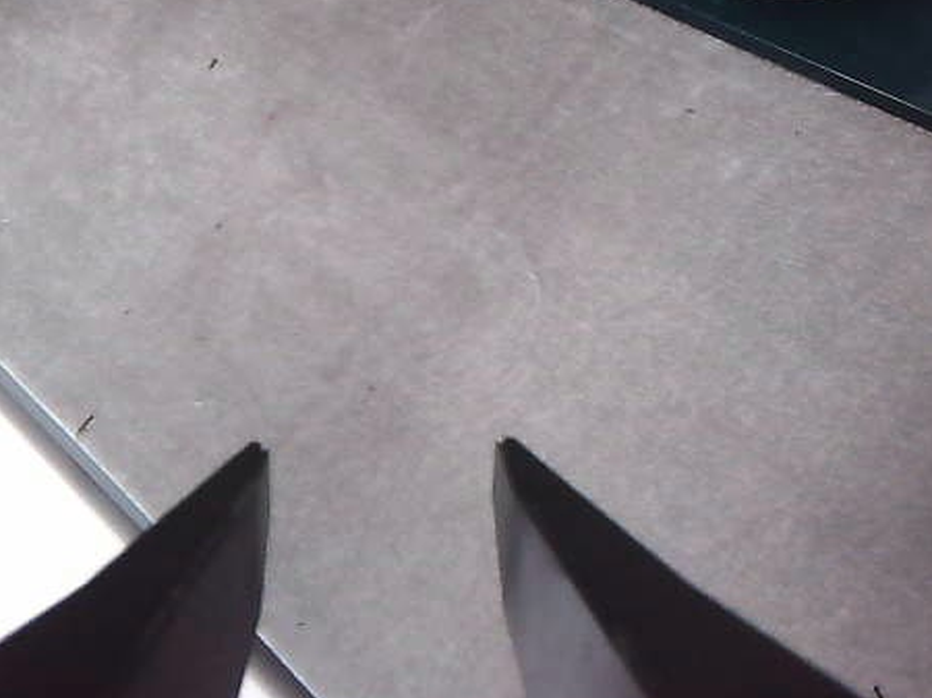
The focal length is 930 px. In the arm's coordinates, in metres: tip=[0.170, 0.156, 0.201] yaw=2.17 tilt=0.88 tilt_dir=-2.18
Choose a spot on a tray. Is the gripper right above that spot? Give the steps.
Tray: pixel (924, 44)
Where the gripper would land: (613, 594)
Offset right in the picture: about 0.112 m
Offset up in the picture: about 0.160 m
Picture right, in the arm's axes = (cos(yaw), sin(yaw)) = (cos(2.17), sin(2.17)) = (-0.564, 0.826)
Picture up, in the arm's axes = (-sin(yaw), cos(yaw)) = (-0.826, -0.564)
Move = offset right * picture right + offset up * picture up = 0.112 * (-0.564, 0.826) + 0.160 * (-0.826, -0.564) = (-0.195, 0.002) m
Goal = tip + move = (0.170, 0.156) + (-0.195, 0.002) = (-0.025, 0.158) m
Distance to move = sqrt((-0.195)^2 + 0.002^2) = 0.195 m
Lined up (within 0.02 m)? 0.195 >= 0.02, so no
